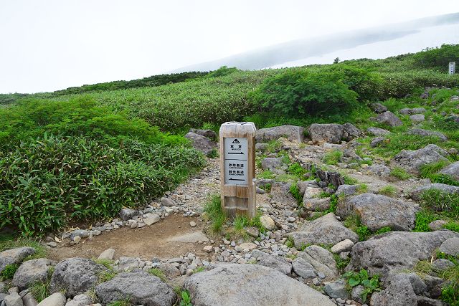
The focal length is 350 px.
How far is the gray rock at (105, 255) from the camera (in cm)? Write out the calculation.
Edge pixels: (98, 256), (114, 255)
Physical span ≈ 22.3 cm
Apparent span = √((114 − 98)² + (256 − 255)²) = 16 px
Depth = focal length × physical span / apparent span = 350 × 22.3 / 16 = 487.8 cm
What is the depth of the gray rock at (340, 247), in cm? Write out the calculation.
Edge pixels: (331, 252), (353, 242)
Physical span ≈ 31.7 cm
Apparent span = √((353 − 331)² + (252 − 242)²) = 24 px
Depth = focal length × physical span / apparent span = 350 × 31.7 / 24 = 462.3 cm
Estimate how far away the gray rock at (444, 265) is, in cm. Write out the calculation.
Edge pixels: (431, 266), (453, 263)
Physical span ≈ 24.3 cm
Apparent span = √((453 − 431)² + (266 − 263)²) = 22 px
Depth = focal length × physical span / apparent span = 350 × 24.3 / 22 = 386.6 cm
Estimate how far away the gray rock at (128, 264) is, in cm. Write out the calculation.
Edge pixels: (118, 263), (139, 263)
Physical span ≈ 26.7 cm
Apparent span = 139 − 118 = 21 px
Depth = focal length × physical span / apparent span = 350 × 26.7 / 21 = 445.0 cm
